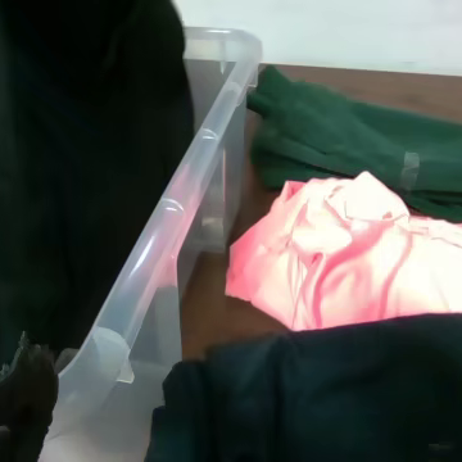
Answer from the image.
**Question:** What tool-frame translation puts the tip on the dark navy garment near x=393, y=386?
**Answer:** right 0.059 metres, then down 0.069 metres, then forward 0.067 metres

